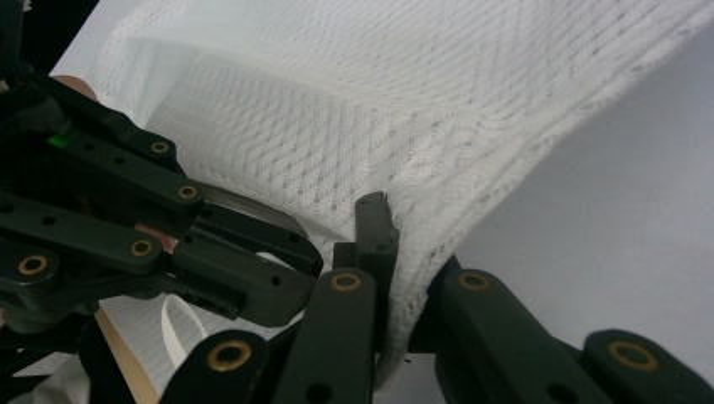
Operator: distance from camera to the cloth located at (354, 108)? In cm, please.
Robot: roughly 14.8 centimetres
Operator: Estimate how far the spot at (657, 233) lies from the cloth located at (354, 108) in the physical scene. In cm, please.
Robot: roughly 11.2 centimetres
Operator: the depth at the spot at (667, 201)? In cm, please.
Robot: roughly 11.5 centimetres
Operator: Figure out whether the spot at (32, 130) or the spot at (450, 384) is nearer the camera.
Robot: the spot at (450, 384)
